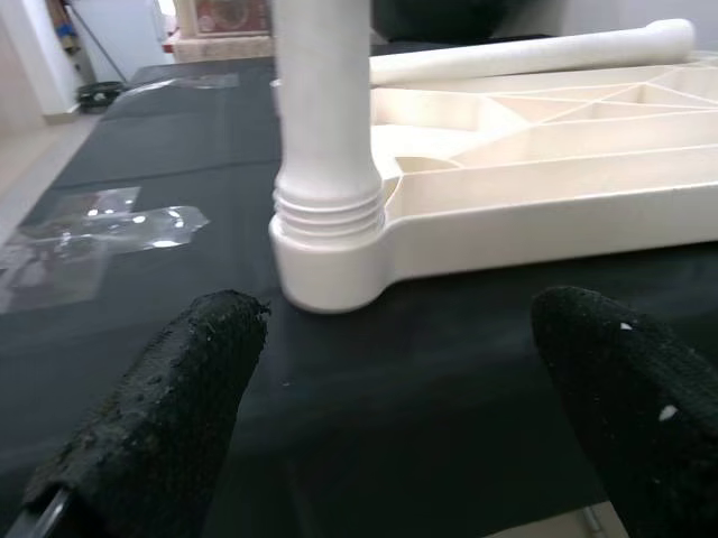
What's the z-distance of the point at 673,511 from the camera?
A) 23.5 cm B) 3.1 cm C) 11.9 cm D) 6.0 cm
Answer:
D) 6.0 cm
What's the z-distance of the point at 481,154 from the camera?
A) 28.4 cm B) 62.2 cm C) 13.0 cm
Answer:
A) 28.4 cm
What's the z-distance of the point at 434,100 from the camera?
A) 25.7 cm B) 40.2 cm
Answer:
B) 40.2 cm
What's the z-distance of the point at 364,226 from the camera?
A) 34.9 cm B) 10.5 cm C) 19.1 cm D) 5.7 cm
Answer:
C) 19.1 cm
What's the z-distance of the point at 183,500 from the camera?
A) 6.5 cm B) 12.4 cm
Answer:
A) 6.5 cm
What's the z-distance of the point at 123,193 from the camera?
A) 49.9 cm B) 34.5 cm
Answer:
B) 34.5 cm
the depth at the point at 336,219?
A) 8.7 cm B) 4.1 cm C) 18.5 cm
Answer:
C) 18.5 cm
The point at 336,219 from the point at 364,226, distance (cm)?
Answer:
1.3 cm.
